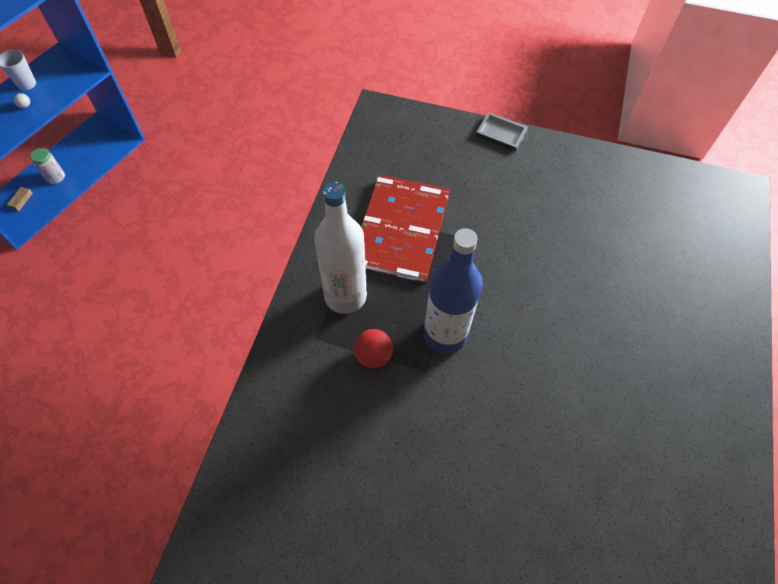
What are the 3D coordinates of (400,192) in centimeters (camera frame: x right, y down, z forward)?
(2.1, -19.3, 119.7)

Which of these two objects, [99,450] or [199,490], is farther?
[99,450]

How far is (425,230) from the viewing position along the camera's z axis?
1155 millimetres

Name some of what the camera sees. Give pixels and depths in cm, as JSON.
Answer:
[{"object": "tray", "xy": [501, 131], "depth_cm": 129.3}, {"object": "book", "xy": [403, 226], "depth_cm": 115.8}]

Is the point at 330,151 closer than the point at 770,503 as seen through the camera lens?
No

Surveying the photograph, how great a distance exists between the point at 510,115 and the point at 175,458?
154.5 cm

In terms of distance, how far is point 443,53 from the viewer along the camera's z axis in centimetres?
230.4

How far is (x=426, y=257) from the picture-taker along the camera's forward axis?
112.7cm

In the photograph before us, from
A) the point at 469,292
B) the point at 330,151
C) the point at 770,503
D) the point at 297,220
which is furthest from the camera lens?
the point at 330,151

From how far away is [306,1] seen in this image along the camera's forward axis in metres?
2.440

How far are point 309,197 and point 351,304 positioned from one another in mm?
992

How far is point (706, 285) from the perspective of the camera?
44.24 inches

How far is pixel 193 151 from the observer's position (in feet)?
6.773

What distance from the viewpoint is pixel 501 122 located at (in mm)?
1304

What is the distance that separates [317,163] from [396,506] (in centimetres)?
136.7

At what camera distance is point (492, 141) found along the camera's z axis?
4.192 ft

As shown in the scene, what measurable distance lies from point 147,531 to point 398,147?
3.581 ft

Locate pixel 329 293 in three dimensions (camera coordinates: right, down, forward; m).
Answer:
(-0.101, 0.003, 1.039)
